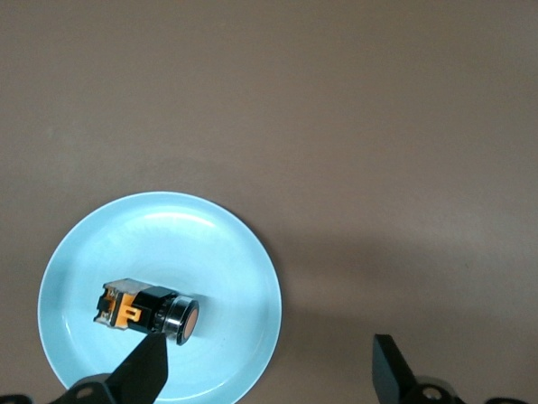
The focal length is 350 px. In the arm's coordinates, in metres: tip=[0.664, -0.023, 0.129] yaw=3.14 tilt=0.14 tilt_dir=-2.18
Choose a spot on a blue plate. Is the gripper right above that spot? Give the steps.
Blue plate: at (177, 241)
Spot straight below the gripper: (267, 302)
Error right in the image ~ -0.072 m
Error up in the image ~ 0.051 m
Image right, in the arm's axes = (cos(yaw), sin(yaw)) = (cos(3.14), sin(3.14)) = (-1.000, 0.002)
Image up, in the arm's axes = (-sin(yaw), cos(yaw)) = (-0.002, -1.000)
Move = error right * image right + error up * image up = -0.072 * (-1.000, 0.002) + 0.051 * (-0.002, -1.000) = (0.072, -0.051) m
Target = tip + move = (0.664, -0.023) + (0.072, -0.051) = (0.736, -0.074) m
Length of the move = sqrt(0.072**2 + (-0.051)**2) = 0.088 m
Lined up (within 0.02 m)? 0.088 >= 0.02, so no
